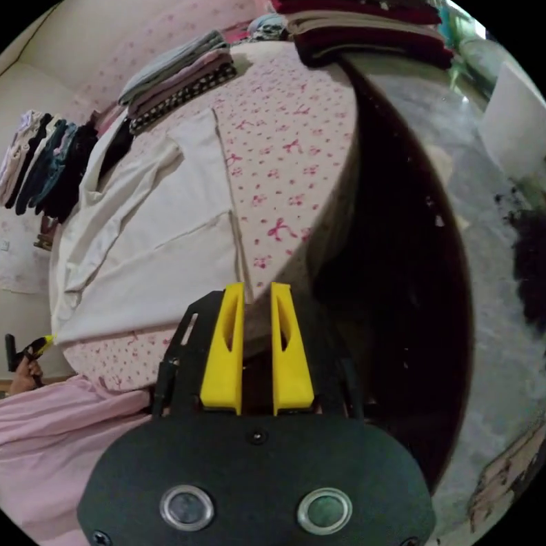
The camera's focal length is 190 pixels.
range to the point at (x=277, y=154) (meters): 0.286
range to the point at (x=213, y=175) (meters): 0.310
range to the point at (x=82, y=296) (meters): 0.368
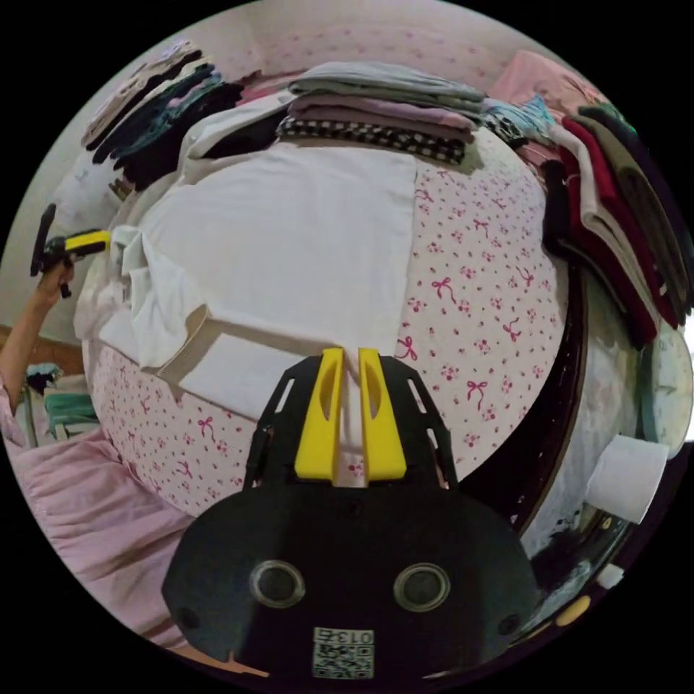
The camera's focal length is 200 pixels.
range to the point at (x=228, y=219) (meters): 0.284
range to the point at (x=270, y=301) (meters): 0.251
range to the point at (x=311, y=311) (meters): 0.245
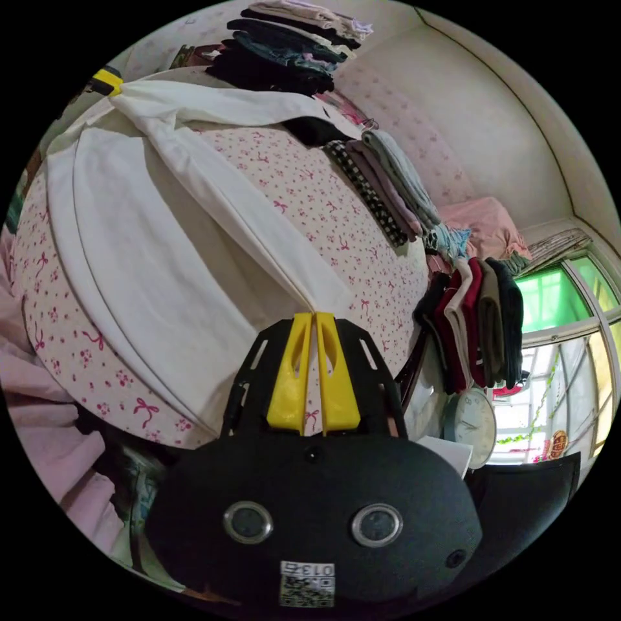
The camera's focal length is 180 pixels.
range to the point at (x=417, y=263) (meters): 0.678
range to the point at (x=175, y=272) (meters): 0.189
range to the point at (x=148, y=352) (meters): 0.159
